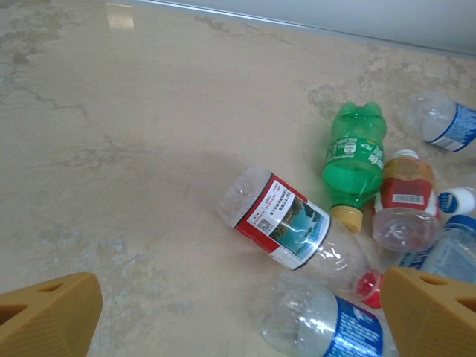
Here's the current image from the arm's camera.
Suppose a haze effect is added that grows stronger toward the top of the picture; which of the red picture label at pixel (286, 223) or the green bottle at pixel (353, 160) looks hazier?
The green bottle

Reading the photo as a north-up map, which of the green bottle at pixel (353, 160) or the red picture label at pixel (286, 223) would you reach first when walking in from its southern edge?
The red picture label

